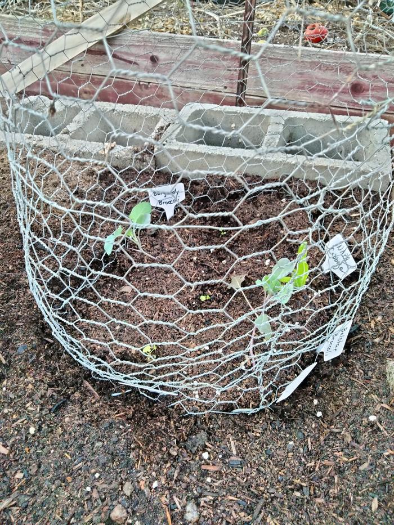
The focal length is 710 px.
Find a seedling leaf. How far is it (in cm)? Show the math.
Location: (112, 240)
Endpoints: (105, 252), (120, 226)
Size in the image = √((120 - 105)² + (252 - 226)²) = 30 px
Actual size ≈ 4.6 cm
Distance = focal length · actual size / size in the image = 710 · 4.6 / 30 = 108.9 cm
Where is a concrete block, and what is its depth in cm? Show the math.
Location: (117, 123)
Endpoints: (63, 131), (170, 120)
Size in the image = √((170 - 63)² + (131 - 120)²) = 108 px
Actual size ≈ 19.9 cm
Distance = focal length · actual size / size in the image = 710 · 19.9 / 108 = 130.8 cm
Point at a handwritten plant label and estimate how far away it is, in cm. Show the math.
Location: (339, 257)
Endpoints: (335, 236), (343, 278)
Size in the image = √((343 - 335)² + (278 - 236)²) = 43 px
Actual size ≈ 6.5 cm
Distance = focal length · actual size / size in the image = 710 · 6.5 / 43 = 107.3 cm
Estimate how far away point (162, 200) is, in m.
1.153
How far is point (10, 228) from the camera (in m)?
1.260
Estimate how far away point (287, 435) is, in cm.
101.1
